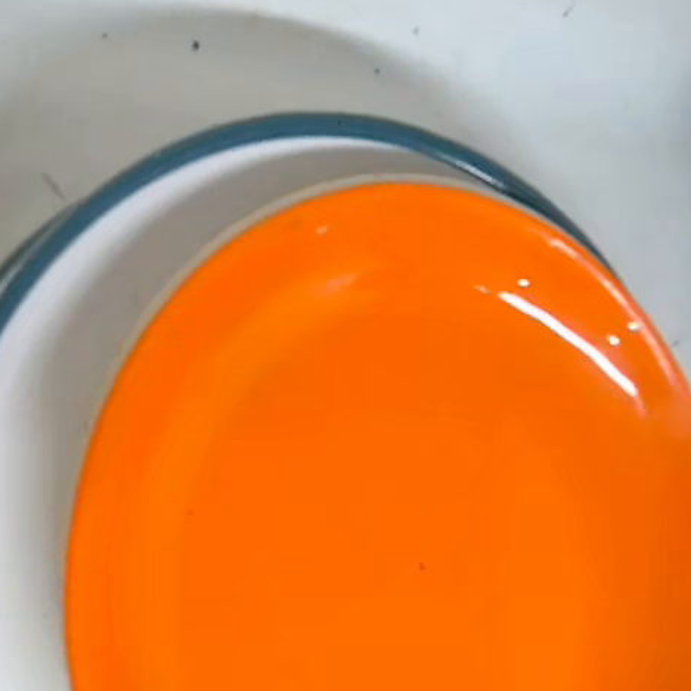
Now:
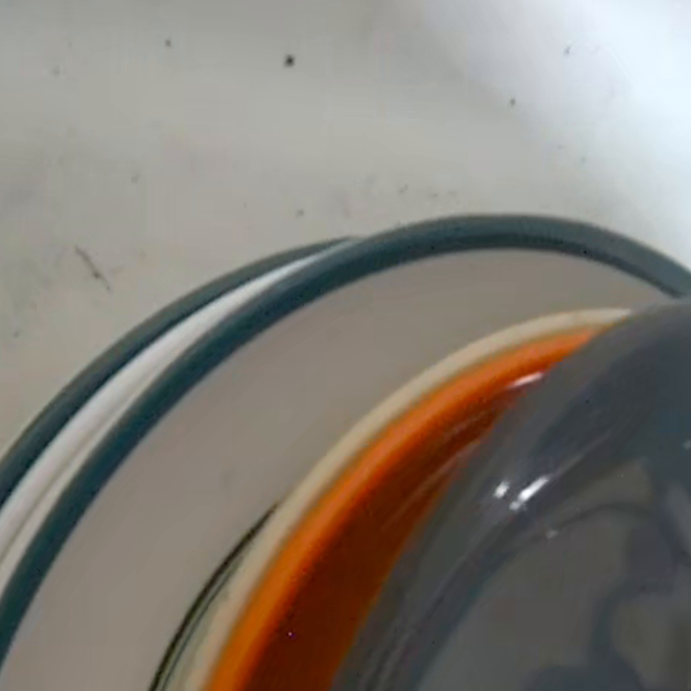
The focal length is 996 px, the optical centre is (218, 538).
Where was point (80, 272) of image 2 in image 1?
[44, 188]
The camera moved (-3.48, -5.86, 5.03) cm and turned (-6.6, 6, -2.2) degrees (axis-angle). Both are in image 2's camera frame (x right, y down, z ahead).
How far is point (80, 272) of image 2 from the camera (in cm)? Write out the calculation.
Match in image 1: (44, 188)
Lens distortion: small, but non-square pixels can throw off triangulation
Estimated depth ≈ 14.9 cm
